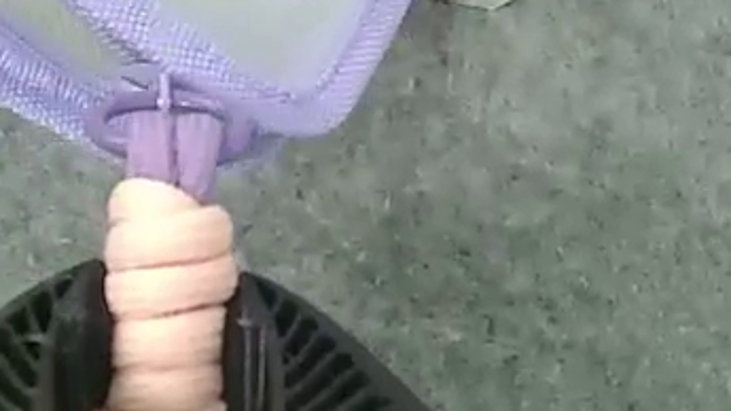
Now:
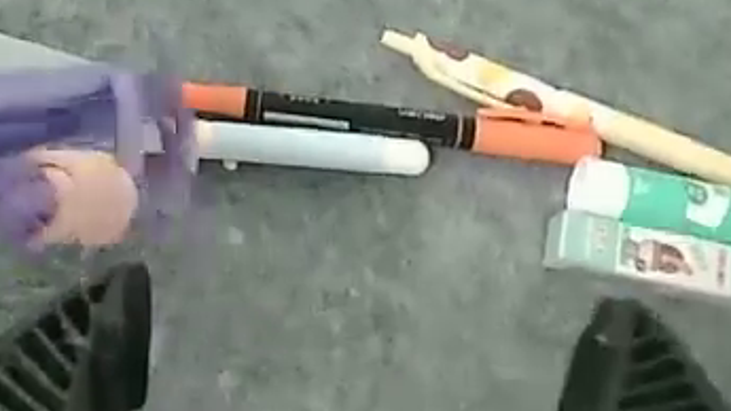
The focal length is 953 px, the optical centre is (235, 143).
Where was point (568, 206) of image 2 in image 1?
out of view
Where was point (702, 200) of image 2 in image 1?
out of view
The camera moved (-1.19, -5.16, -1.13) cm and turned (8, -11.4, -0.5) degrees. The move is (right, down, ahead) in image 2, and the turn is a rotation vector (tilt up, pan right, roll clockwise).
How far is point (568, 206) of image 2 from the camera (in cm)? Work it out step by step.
In image 1: out of view, so can't triangulate
Depth ≈ 30.4 cm
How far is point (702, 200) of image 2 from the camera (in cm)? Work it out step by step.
In image 1: out of view, so can't triangulate
Depth ≈ 29.2 cm
